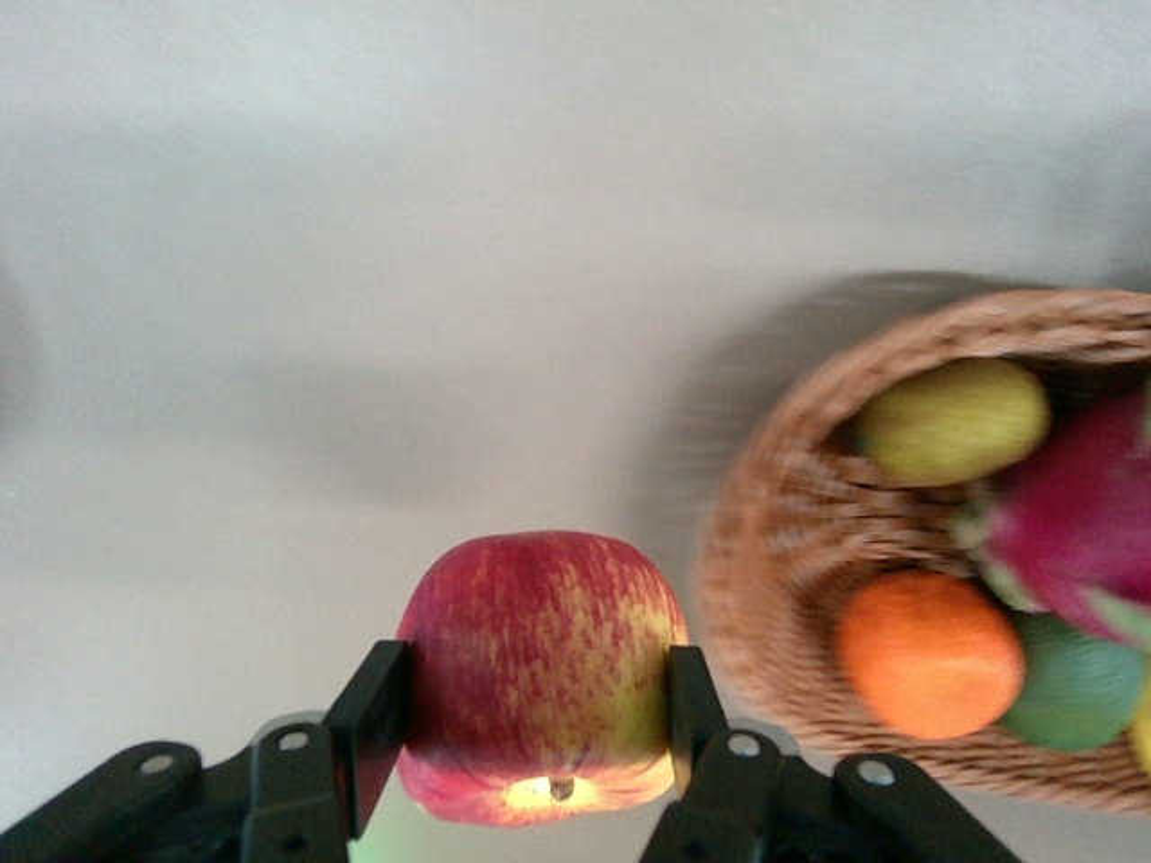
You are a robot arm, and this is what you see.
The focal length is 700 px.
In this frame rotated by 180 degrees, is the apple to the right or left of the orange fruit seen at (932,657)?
right
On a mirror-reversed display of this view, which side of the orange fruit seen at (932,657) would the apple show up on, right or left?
right
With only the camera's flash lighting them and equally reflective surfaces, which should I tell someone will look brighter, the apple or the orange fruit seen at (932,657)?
the apple
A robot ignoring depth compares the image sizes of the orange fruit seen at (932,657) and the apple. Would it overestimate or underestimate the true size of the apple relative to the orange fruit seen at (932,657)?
overestimate
